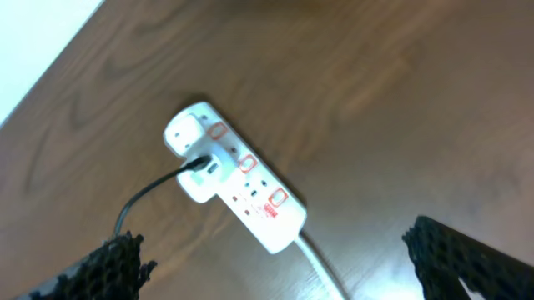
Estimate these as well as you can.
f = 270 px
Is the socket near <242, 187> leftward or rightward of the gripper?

left

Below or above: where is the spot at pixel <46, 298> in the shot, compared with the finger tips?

below

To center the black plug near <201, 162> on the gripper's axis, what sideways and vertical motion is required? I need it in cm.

left: 6.9; down: 6.3

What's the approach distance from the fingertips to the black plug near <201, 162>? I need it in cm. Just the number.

18.7

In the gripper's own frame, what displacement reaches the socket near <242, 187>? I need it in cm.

left: 2.8; down: 10.6; forward: 20.3

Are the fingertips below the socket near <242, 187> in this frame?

yes

